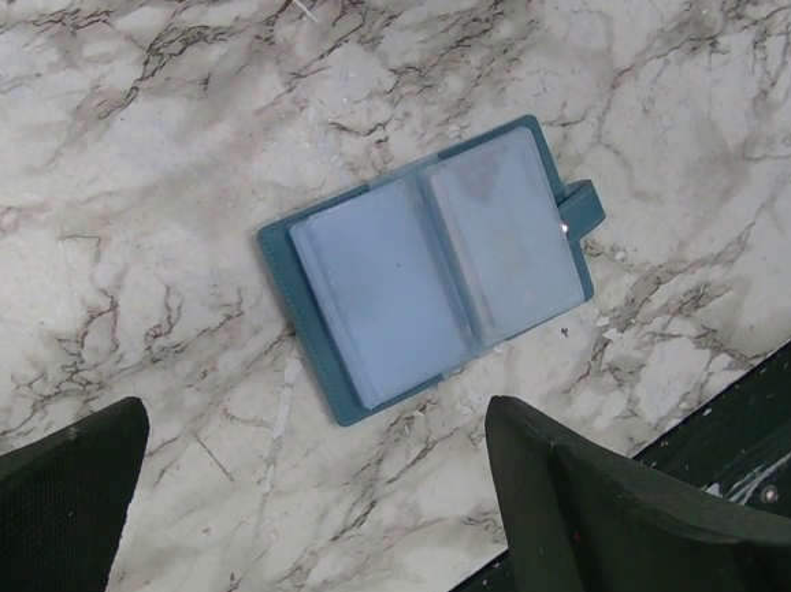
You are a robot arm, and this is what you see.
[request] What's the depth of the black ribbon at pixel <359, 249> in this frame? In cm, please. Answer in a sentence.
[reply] I can't see the black ribbon here.
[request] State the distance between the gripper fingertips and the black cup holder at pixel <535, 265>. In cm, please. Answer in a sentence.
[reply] I can't find the black cup holder in this picture.
[request] Find the teal card holder and give the pixel.
[reply] <435, 267>
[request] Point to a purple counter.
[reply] I don't see a purple counter.
